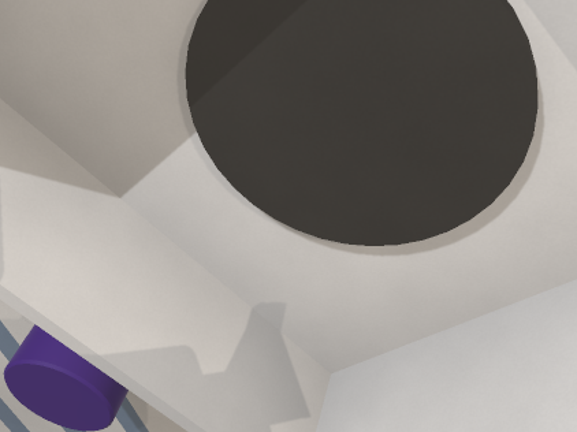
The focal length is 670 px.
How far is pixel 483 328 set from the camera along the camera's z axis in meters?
0.205

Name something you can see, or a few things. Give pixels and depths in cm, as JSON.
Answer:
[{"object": "coaster", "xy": [363, 85], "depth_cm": 16.5}, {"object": "cylinder", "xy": [62, 384], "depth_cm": 23.4}, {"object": "bin", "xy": [252, 319], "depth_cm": 23.4}]

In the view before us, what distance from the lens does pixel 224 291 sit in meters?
0.231

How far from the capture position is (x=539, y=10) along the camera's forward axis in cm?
14.7

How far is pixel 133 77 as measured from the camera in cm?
18.6

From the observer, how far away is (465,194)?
177mm

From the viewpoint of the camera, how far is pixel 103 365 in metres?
0.190

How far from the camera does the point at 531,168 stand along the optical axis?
0.565 ft

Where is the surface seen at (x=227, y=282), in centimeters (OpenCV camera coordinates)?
(-2.1, 2.3, 23.1)

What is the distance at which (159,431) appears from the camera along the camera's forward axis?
1.060ft
